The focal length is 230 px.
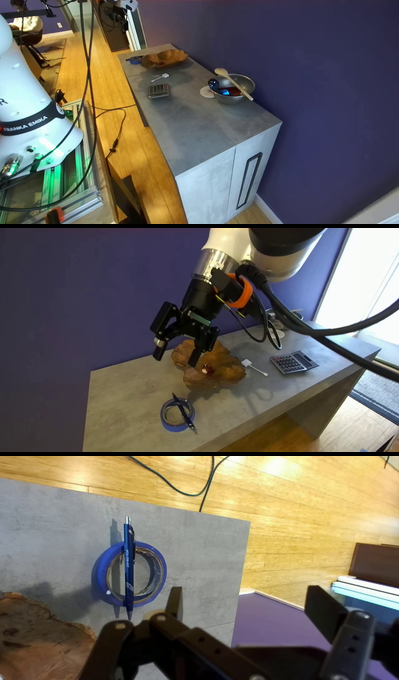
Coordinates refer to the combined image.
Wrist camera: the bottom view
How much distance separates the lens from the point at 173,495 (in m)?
1.211

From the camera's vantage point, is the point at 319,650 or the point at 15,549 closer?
the point at 319,650

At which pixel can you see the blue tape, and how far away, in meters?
(102, 574), 0.302 meters

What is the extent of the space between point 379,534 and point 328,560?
4.525 feet

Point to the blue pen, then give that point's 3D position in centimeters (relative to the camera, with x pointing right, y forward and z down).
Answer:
(128, 564), at (-9.7, 30.7, -0.6)

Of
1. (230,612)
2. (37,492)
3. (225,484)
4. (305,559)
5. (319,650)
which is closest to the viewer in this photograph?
(319,650)

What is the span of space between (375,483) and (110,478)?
3014 mm

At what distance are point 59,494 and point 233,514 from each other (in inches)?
51.39

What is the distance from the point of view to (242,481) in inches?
57.65

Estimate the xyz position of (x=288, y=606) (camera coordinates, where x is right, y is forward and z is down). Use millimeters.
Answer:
(598, 1575, 254)

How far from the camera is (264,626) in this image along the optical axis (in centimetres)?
125.0

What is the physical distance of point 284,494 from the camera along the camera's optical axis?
68.49 inches

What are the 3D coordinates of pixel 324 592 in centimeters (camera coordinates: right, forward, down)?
(7.5, 14.0, 1.4)

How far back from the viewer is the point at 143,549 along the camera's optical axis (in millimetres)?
324

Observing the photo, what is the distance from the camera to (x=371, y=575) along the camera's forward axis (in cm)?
271.7

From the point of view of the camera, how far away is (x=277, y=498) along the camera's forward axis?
170.3cm

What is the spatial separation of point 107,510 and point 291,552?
1.909m

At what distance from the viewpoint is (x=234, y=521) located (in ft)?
1.449

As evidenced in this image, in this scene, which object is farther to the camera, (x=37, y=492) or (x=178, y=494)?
(x=178, y=494)
